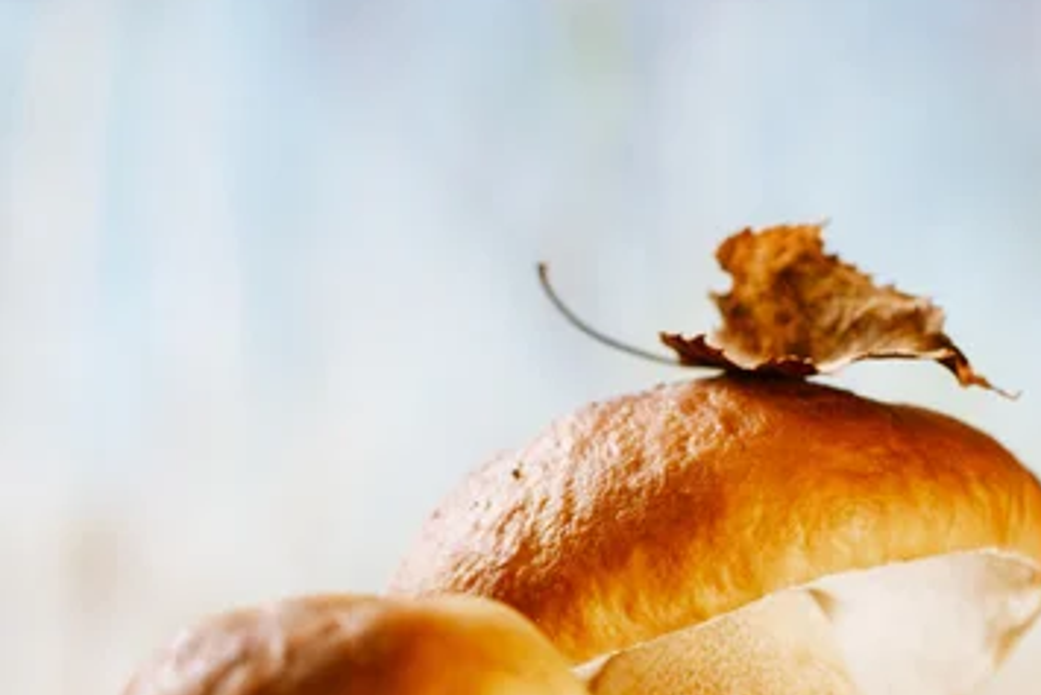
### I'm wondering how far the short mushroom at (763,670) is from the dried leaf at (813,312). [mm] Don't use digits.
Fifty-three millimetres.

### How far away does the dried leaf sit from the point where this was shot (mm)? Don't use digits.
Three hundred fifty-nine millimetres.

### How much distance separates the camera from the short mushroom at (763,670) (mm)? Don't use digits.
Three hundred sixty-three millimetres.

